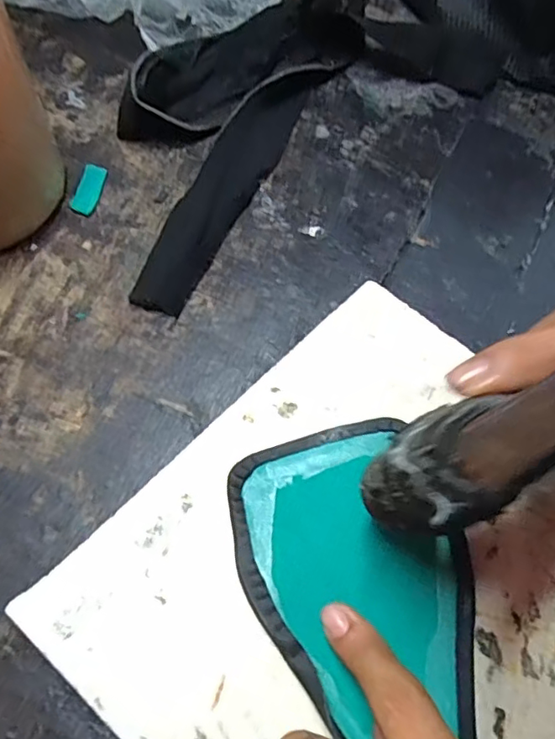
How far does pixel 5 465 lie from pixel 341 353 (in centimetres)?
16.6

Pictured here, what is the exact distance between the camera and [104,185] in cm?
35.2

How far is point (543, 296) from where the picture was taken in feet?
1.018

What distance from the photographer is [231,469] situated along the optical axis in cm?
23.8

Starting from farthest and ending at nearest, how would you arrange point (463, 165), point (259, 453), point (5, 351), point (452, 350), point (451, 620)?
point (463, 165)
point (5, 351)
point (452, 350)
point (259, 453)
point (451, 620)

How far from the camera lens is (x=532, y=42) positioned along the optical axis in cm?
38.2

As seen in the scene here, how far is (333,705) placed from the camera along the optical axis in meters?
0.191

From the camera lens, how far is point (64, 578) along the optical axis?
0.722 ft

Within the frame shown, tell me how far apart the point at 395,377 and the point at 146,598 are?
0.479 feet

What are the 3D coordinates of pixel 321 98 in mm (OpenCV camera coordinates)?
(30, -180, 392)

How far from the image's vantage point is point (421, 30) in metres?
0.398

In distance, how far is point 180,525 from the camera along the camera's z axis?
0.228 meters

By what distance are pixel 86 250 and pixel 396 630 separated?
25.8 cm

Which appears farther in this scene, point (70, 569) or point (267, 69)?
point (267, 69)

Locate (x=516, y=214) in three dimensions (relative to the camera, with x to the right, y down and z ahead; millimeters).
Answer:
(146, -94, 341)

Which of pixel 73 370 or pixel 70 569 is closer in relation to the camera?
pixel 70 569

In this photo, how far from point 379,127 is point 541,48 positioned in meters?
0.122

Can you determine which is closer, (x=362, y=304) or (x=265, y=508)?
(x=265, y=508)

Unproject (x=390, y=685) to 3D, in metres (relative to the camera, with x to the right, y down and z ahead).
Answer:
(0.037, 0.104, 0.173)

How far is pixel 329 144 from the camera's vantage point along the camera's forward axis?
1.219 ft

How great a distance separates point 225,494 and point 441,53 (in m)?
0.343

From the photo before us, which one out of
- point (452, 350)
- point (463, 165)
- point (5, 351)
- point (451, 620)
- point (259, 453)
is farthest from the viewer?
point (463, 165)

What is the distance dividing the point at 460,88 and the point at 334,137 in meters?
0.102
